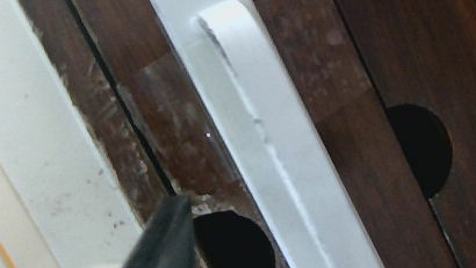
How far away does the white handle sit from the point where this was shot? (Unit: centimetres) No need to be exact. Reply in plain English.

I'd say 16 cm.

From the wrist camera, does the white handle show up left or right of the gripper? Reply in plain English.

The answer is left.

